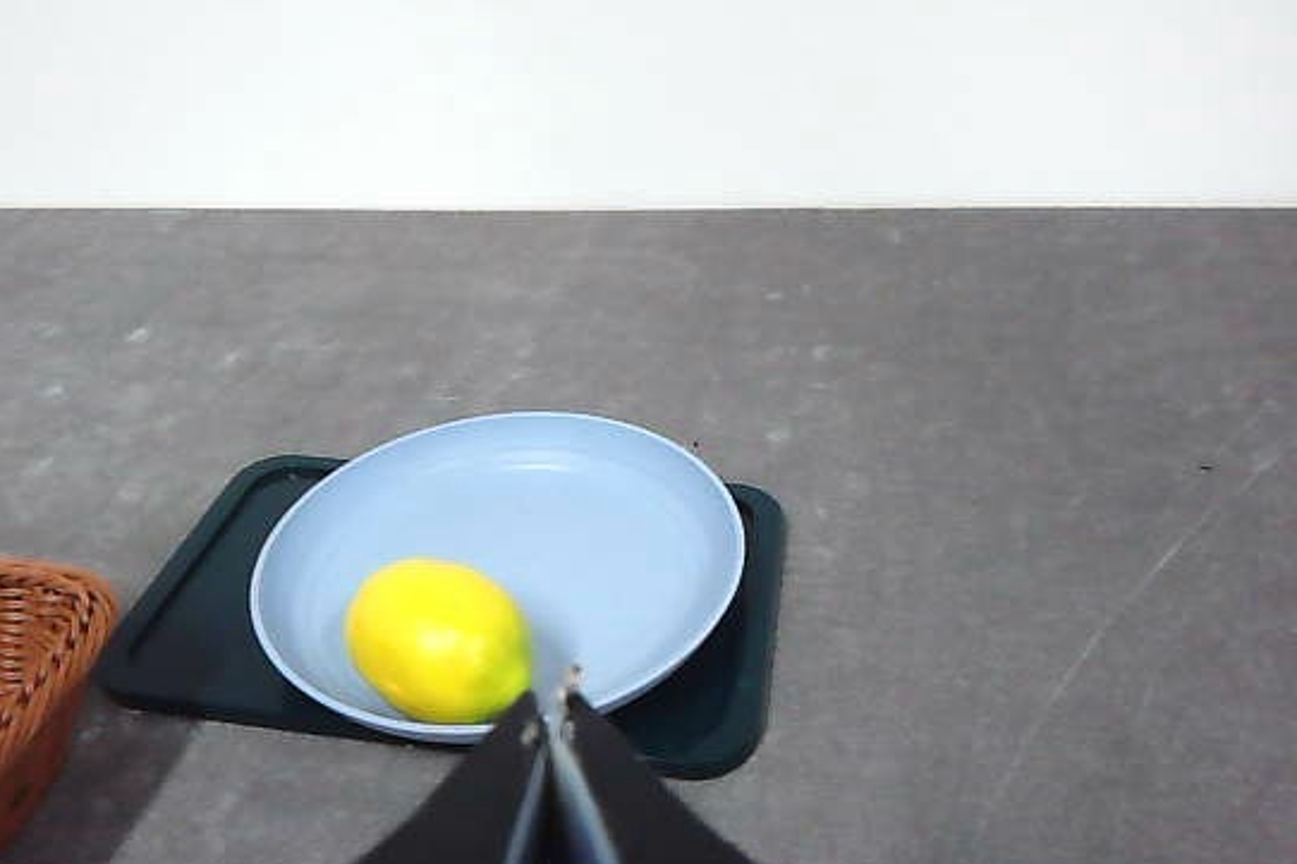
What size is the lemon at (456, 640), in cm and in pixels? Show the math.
Physical span ≈ 6.5 cm
Edges: (348, 640), (530, 640)
Apparent span = 530 − 348 = 182 px
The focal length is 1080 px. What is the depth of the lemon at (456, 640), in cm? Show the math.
Depth = focal length × physical span / apparent span = 1080 × 6.5 / 182 = 38.6 cm
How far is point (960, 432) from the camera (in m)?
0.527
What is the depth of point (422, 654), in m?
0.365
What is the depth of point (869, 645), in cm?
42.2
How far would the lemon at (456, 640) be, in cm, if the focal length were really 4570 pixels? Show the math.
Depth = focal length × physical span / apparent span = 4570 × 6.5 / 182 = 163.2 cm
